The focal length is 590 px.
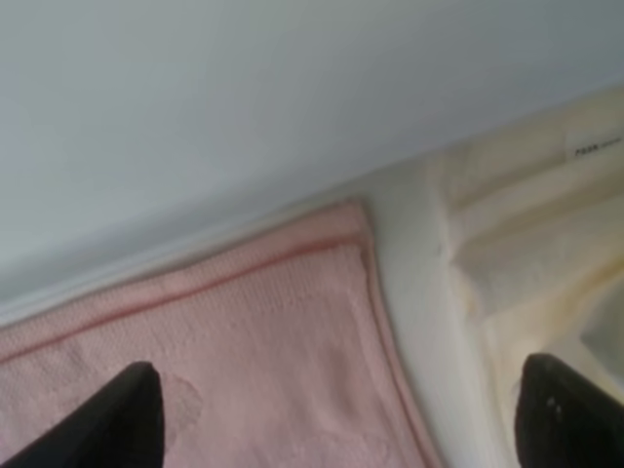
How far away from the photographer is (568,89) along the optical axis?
0.170 meters

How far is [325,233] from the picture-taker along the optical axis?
166mm

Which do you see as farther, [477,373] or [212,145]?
[477,373]

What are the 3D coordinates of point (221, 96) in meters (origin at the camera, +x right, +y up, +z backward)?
(-0.022, 0.034, -0.150)

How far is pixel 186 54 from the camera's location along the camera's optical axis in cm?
14.5

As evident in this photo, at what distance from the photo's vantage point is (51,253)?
0.153 meters

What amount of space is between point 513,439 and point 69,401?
0.144 metres

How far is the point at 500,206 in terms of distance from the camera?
0.177 m

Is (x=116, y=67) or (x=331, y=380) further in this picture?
(x=331, y=380)

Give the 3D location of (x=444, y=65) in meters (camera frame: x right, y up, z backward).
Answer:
(0.036, 0.044, -0.160)

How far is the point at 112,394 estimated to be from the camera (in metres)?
0.094

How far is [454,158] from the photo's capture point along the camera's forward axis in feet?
0.554

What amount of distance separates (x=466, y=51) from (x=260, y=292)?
0.283ft

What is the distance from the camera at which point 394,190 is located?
0.168 meters

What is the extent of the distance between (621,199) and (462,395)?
0.079 metres

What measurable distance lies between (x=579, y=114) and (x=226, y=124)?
102 mm

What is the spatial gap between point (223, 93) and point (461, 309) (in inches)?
3.83

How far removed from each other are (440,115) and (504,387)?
94 mm

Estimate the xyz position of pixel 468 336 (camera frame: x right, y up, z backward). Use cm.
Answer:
(5.0, -3.4, -18.8)

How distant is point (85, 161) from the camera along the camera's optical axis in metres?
0.148
